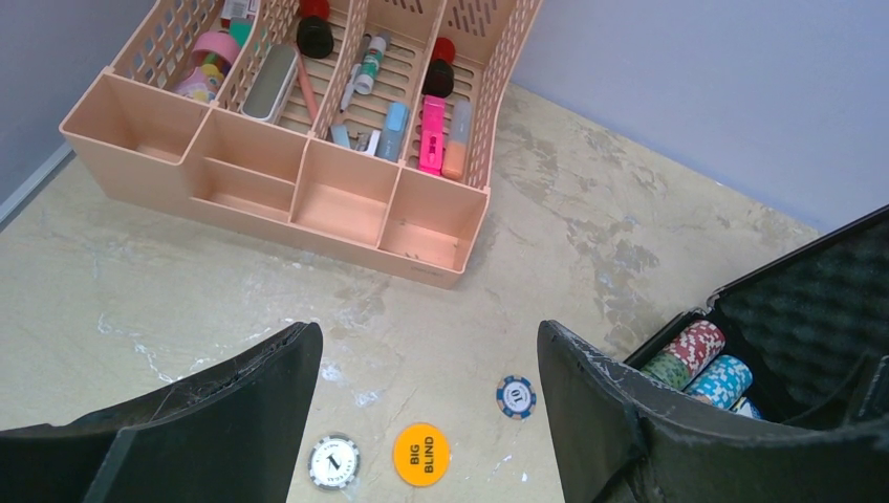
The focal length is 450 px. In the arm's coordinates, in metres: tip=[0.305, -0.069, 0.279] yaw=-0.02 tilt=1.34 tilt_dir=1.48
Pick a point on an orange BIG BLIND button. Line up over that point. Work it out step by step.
Orange BIG BLIND button: at (420, 455)
Spot straight below the gripper: (346, 432)
Gap right in the picture ≈ 0.062 m
Gap up in the picture ≈ -0.015 m
Picture right, in the arm's axes = (cos(yaw), sin(yaw)) = (cos(-0.02), sin(-0.02)) = (1.000, -0.020)
Picture up, in the arm's axes = (-sin(yaw), cos(yaw)) = (0.020, 1.000)
Move = gap right · picture right + gap up · picture up = 0.062 · (1.000, -0.020) + (-0.015) · (0.020, 1.000) = (0.062, -0.016) m
Target = tip + move = (0.305, -0.069) + (0.062, -0.016) = (0.367, -0.085) m
Distance to move = √(0.062² + (-0.016)²) = 0.064 m
Lined up before the move (within 0.02 m)? 0.064 ≥ 0.02, so no
